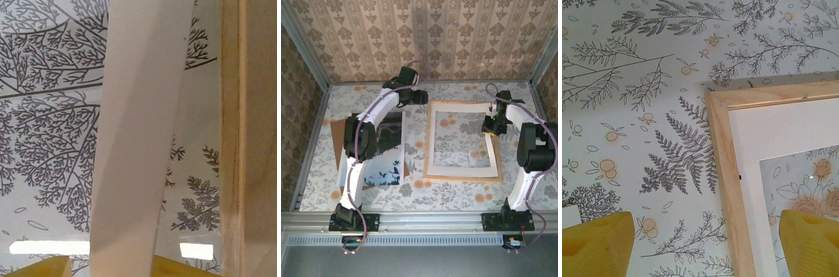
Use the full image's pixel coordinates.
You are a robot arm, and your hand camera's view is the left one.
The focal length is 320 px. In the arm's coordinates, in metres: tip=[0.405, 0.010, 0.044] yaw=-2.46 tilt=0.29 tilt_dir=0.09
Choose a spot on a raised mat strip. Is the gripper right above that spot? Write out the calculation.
Raised mat strip: at (138, 117)
Going straight down, the gripper lands at: (104, 269)
Error right in the picture: about 0.010 m
Error up in the picture: about 0.046 m
Picture right, in the arm's axes = (cos(yaw), sin(yaw)) = (cos(-2.46), sin(-2.46)) = (-0.777, -0.630)
Picture up, in the arm's axes = (-sin(yaw), cos(yaw)) = (0.630, -0.777)
Move = error right * picture right + error up * picture up = 0.010 * (-0.777, -0.630) + 0.046 * (0.630, -0.777) = (0.021, -0.042) m
Target = tip + move = (0.405, 0.010) + (0.021, -0.042) = (0.426, -0.032) m
Distance to move = sqrt(0.021^2 + (-0.042)^2) = 0.047 m
Lined up (within 0.02 m)? 0.047 >= 0.02, so no
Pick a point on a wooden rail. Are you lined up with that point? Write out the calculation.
Wooden rail: at (264, 117)
Going straight down, the gripper lands at: (104, 269)
Error right in the picture: about 0.043 m
Error up in the picture: about 0.044 m
Picture right, in the arm's axes = (cos(yaw), sin(yaw)) = (cos(-2.46), sin(-2.46)) = (-0.777, -0.630)
Picture up, in the arm's axes = (-sin(yaw), cos(yaw)) = (0.630, -0.777)
Move = error right * picture right + error up * picture up = 0.043 * (-0.777, -0.630) + 0.044 * (0.630, -0.777) = (-0.006, -0.061) m
Target = tip + move = (0.405, 0.010) + (-0.006, -0.061) = (0.399, -0.051) m
Distance to move = sqrt((-0.006)^2 + (-0.061)^2) = 0.061 m
Lined up (within 0.02 m)? 0.061 >= 0.02, so no
